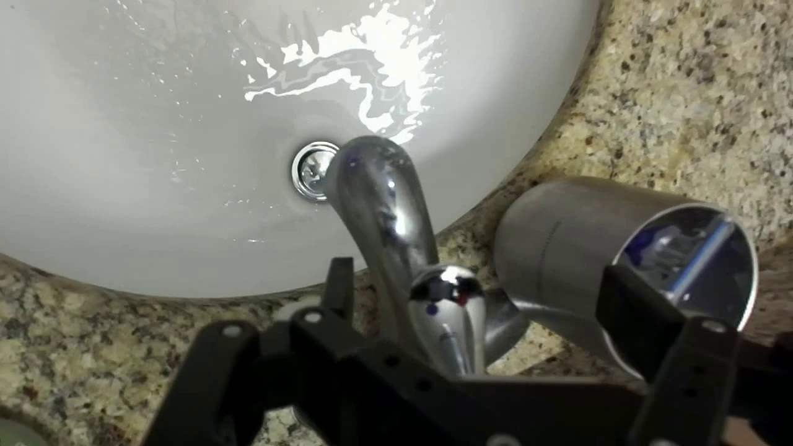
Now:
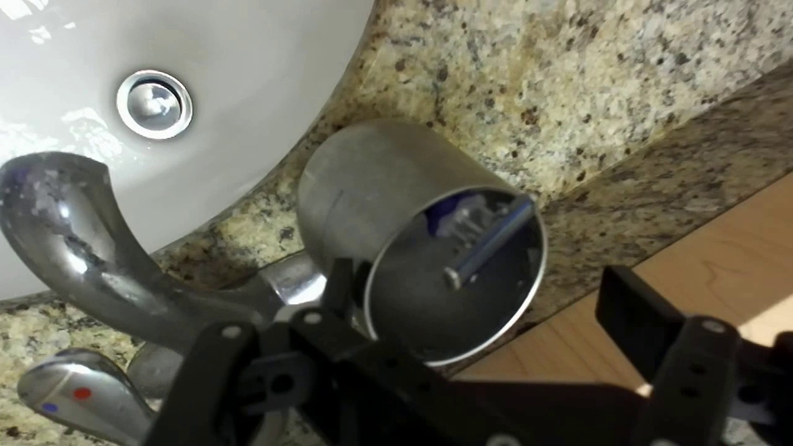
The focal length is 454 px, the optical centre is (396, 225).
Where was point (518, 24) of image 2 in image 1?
[678, 124]
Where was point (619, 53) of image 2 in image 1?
[751, 161]
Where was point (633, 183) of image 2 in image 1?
[773, 272]
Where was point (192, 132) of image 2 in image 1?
hidden
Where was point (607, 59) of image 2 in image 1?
[742, 164]
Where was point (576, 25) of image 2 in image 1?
[720, 132]
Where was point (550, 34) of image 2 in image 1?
[701, 136]
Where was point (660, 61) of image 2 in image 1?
[782, 173]
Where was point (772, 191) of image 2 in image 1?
out of view
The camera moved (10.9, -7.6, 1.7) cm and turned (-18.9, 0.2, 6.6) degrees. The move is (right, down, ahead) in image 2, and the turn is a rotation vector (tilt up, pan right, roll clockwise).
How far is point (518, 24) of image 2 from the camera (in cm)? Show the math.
Match in image 1: (678, 124)
Lens distortion: small
With the camera's turn undone = (678, 124) rotated by (18.9, -0.2, -6.6) degrees = (695, -91)
Shift in x = 695 - 518 = 177 px
Pixels from centre = 695 - 396 = 299 px
Depth = (focal length · move right - pixels from centre · move ahead) / shift = (454 · 10.9 - 299 · 1.7) / 177 = (4948.6 - 508.3) / 177 = 4440.3 / 177 = 25.1 cm
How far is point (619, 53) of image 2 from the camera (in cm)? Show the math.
Match in image 1: (751, 161)
Lens distortion: small
With the camera's turn undone = (751, 161) rotated by (18.9, -0.2, -6.6) degrees = (773, -53)
Shift in x = 773 - 619 = 154 px
Pixels from centre = 773 - 396 = 377 px
Depth = (focal length · move right - pixels from centre · move ahead) / shift = (454 · 10.9 - 377 · 1.7) / 154 = (4948.6 - 640.9) / 154 = 4307.7 / 154 = 28.0 cm
